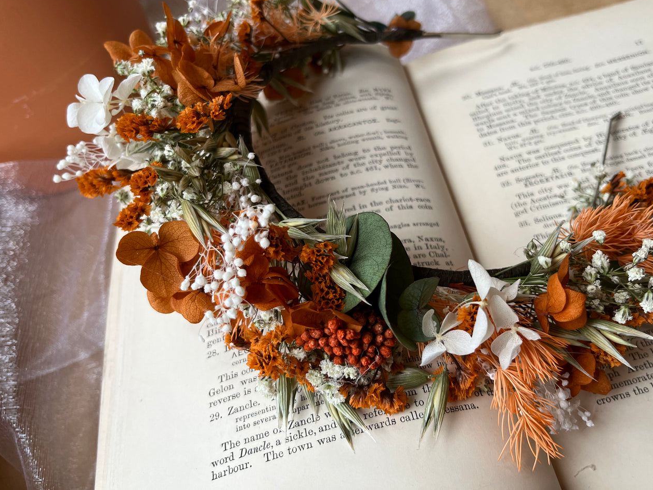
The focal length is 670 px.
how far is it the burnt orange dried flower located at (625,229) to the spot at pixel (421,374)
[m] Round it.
Just about 0.08 meters.
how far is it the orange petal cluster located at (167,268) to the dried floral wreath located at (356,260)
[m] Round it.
Just about 0.06 meters.
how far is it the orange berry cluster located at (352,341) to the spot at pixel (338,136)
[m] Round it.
Just about 0.10 meters.
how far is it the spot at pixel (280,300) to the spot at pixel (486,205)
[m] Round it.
Just about 0.10 meters.
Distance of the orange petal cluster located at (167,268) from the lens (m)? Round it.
Roughly 0.20 meters from the viewpoint.
